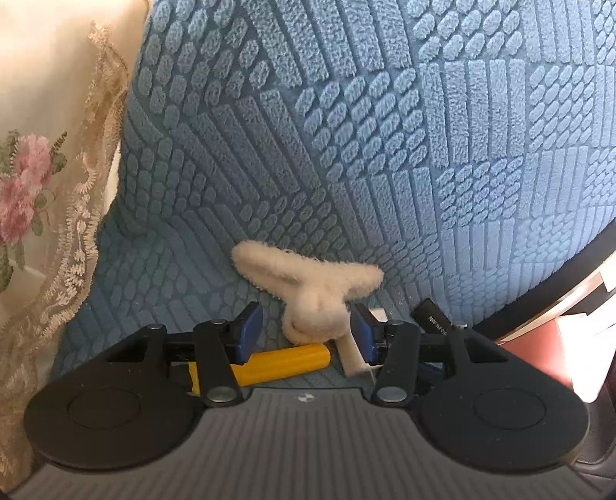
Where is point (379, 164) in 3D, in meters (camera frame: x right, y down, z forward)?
(0.035, -0.042, 0.145)

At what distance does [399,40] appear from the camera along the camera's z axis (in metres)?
0.094

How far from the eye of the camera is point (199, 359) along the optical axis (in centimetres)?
7.5

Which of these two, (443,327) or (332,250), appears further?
(443,327)

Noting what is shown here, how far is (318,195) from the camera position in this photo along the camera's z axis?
0.165 metres

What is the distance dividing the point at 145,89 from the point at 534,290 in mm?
343

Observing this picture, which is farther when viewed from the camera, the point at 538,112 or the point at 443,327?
the point at 443,327

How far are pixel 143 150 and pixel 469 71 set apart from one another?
164mm

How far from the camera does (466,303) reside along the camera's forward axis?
0.252 meters

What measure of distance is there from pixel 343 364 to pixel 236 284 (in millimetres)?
98

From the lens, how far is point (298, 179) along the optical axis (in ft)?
0.509

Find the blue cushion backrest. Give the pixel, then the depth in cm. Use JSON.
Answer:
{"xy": [347, 134], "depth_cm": 13.1}

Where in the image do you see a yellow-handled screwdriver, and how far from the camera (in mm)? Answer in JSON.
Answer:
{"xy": [284, 361], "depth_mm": 182}

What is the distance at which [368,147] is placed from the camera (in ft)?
0.453

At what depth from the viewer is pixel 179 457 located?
3.9cm

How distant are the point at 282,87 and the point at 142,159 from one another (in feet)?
0.269

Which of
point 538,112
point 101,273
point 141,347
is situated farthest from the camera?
point 101,273

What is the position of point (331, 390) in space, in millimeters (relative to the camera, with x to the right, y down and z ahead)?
(4, 35, 63)

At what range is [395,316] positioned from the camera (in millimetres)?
251
